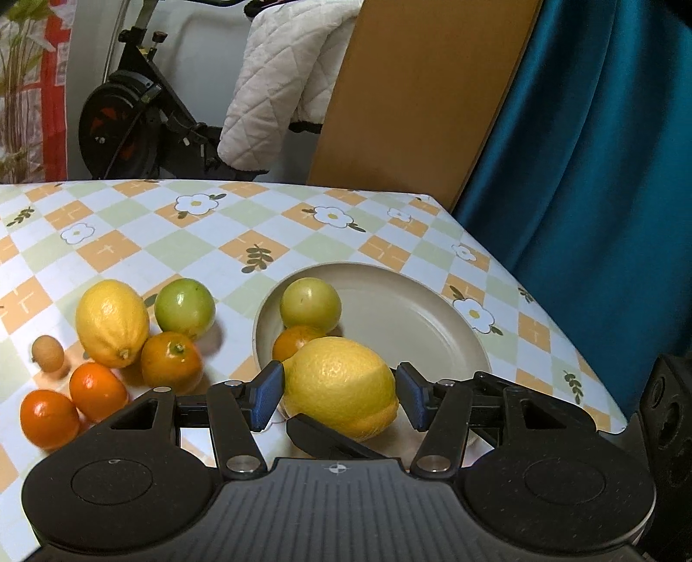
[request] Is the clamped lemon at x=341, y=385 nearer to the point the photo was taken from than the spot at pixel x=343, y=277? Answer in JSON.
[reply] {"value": true}
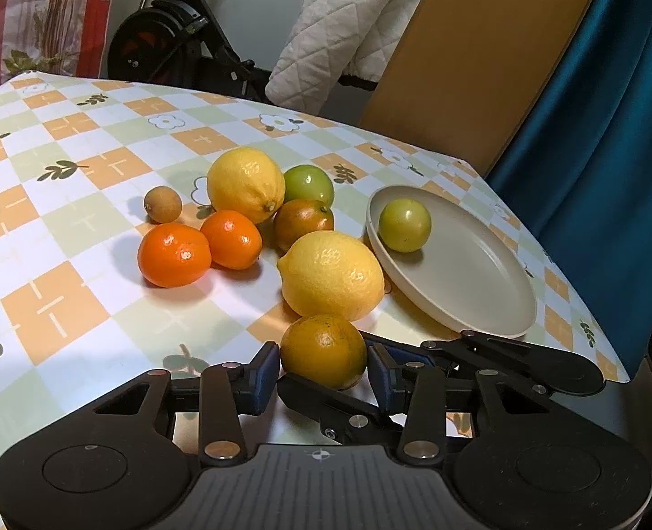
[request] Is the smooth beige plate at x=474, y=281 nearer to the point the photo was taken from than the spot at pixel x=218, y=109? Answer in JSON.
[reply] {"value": true}
